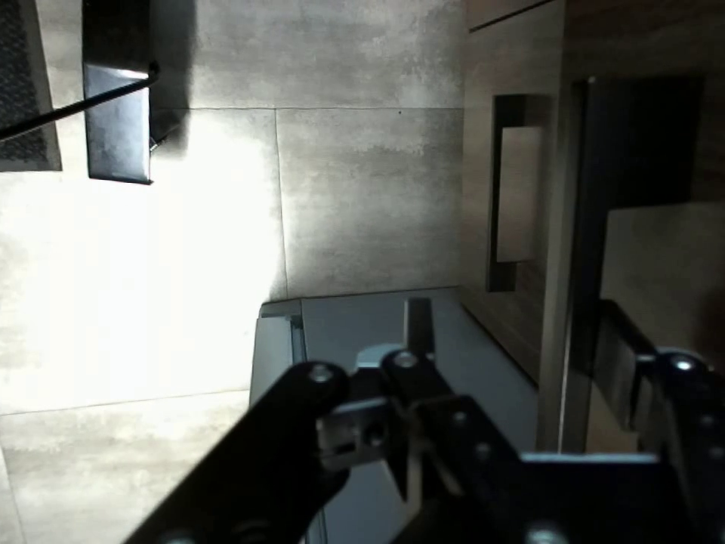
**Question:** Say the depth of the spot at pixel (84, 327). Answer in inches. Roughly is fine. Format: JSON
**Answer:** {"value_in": 35}

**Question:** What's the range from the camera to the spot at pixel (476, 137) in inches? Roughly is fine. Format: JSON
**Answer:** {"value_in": 29}

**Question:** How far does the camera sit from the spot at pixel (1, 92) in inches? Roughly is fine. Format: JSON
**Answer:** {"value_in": 31}

